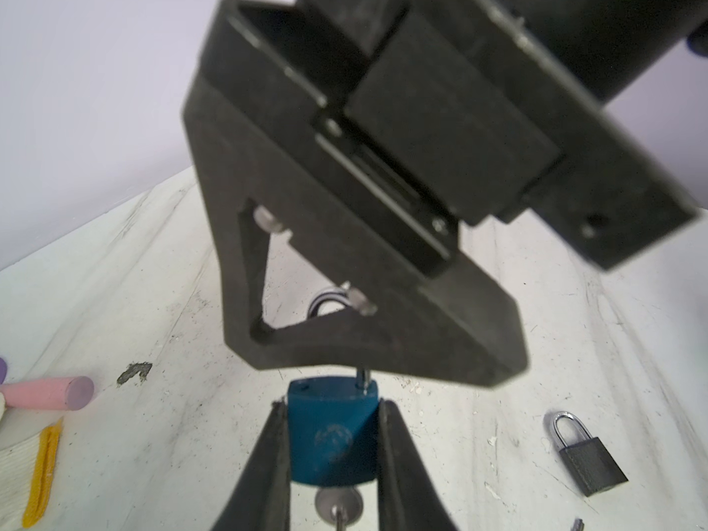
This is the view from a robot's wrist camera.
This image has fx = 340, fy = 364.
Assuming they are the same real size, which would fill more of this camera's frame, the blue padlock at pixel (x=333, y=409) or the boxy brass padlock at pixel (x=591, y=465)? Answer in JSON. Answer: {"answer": "the blue padlock"}
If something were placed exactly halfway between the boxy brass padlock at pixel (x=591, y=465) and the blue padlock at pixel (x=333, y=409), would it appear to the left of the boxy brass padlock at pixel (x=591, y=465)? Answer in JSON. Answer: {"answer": "yes"}
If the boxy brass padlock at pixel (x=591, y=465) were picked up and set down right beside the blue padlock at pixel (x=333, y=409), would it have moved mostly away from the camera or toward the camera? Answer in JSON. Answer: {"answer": "toward the camera"}
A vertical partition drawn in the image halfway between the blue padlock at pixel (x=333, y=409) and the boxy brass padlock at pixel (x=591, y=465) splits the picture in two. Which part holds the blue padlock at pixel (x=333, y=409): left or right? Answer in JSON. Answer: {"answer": "left"}
